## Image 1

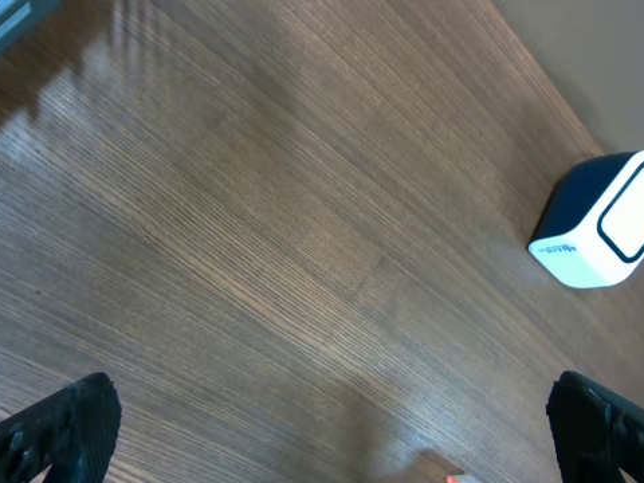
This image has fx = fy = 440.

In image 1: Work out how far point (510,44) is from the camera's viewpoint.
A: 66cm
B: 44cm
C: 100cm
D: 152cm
B
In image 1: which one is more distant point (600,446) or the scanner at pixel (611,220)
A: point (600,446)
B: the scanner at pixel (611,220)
B
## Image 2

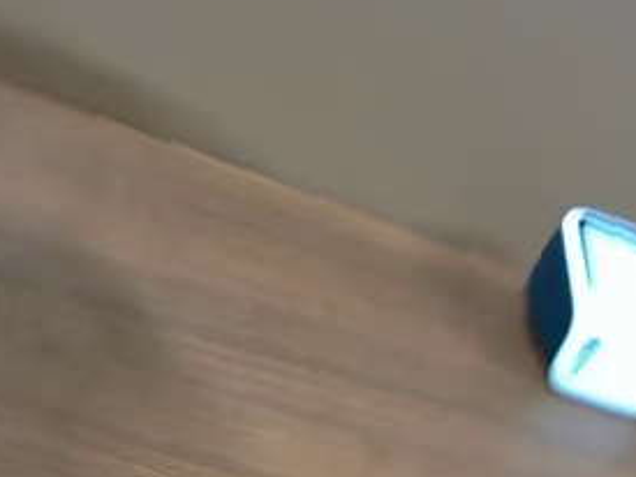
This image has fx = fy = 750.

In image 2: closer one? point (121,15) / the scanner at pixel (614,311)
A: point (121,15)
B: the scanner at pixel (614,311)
B
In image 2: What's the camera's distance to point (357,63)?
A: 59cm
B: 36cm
A
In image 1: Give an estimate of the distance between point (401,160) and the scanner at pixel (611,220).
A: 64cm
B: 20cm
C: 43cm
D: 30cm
B
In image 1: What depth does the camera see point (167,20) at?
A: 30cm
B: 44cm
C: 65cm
A
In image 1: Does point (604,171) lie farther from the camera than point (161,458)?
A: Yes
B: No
A
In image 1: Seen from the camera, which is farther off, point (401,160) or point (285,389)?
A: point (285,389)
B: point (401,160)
B
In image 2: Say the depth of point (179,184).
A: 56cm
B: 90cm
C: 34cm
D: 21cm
A
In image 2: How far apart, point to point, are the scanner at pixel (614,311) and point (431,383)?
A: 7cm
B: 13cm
B
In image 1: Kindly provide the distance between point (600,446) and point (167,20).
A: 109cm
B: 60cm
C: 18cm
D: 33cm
D
